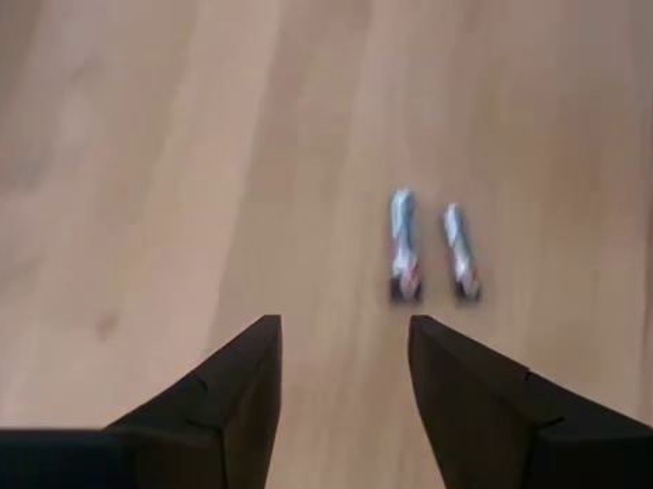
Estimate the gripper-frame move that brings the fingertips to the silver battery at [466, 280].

right by 60 mm, down by 25 mm and forward by 96 mm

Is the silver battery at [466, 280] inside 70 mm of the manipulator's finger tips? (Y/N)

N

